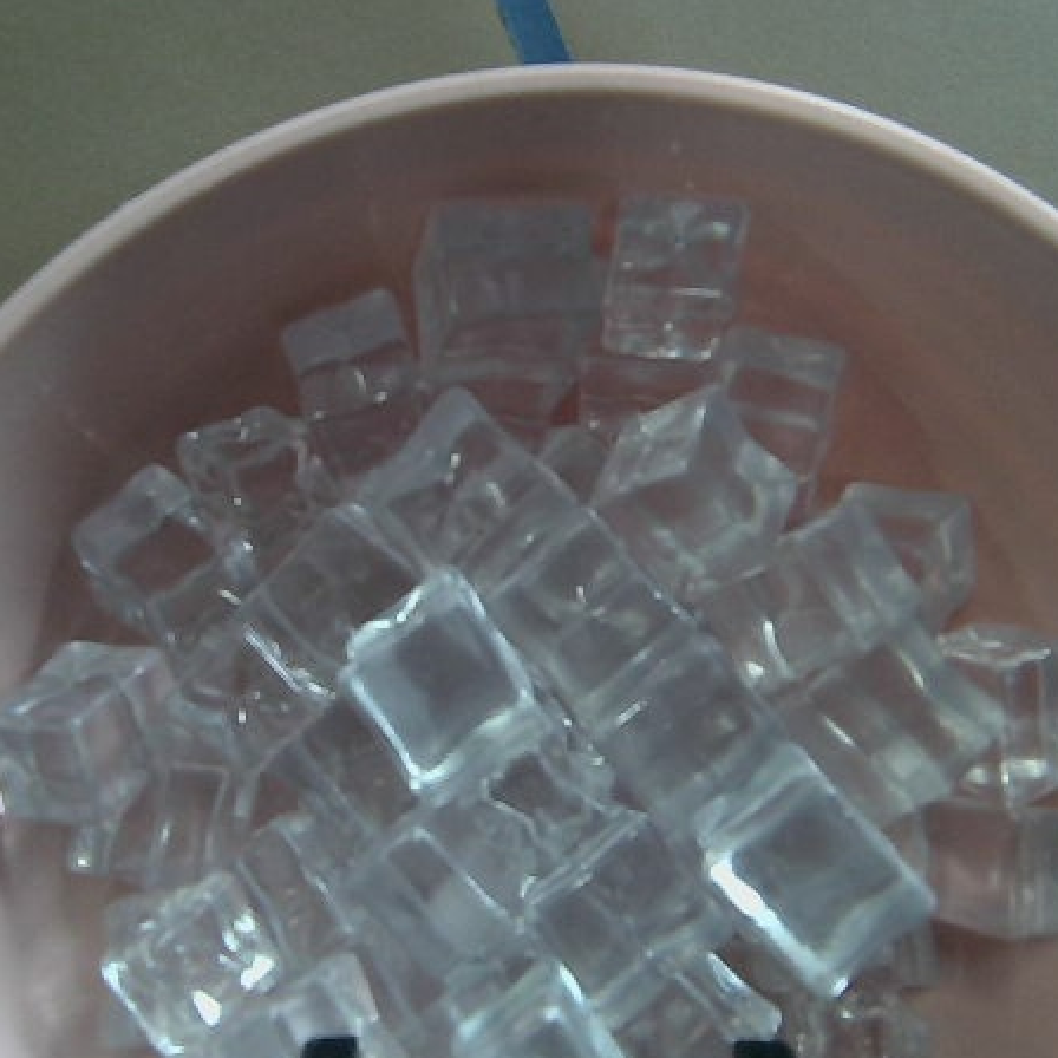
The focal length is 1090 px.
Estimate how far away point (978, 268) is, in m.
0.143
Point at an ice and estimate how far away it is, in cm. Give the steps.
Pixel: (676, 253)
Opposite edges: (662, 354), (685, 200)
Apparent size = √((685 - 662)² + (354 - 200)²) = 156 px
Physical size ≈ 2.3 cm
Distance from the camera = focal length × physical size / apparent size = 1090 × 2.3 / 156 = 16.1 cm
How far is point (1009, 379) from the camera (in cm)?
15.9
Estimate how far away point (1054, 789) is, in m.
0.179
